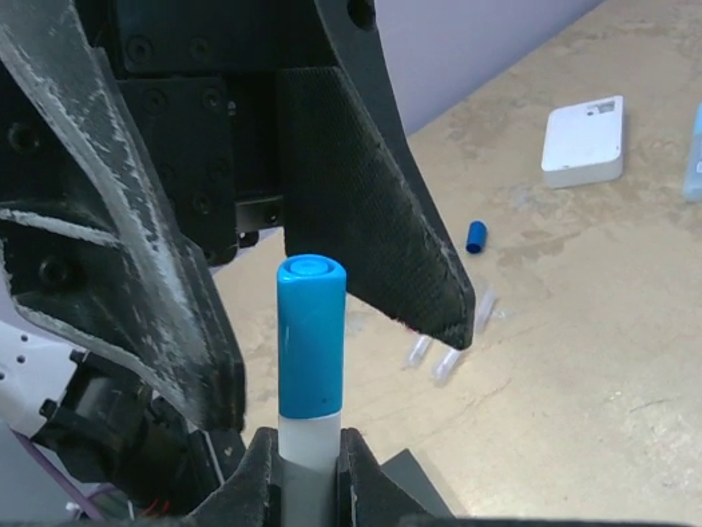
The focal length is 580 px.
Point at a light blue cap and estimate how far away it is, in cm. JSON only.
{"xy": [310, 274], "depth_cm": 10.0}
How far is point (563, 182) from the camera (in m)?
0.552
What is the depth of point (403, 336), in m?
0.530
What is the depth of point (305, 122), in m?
0.140
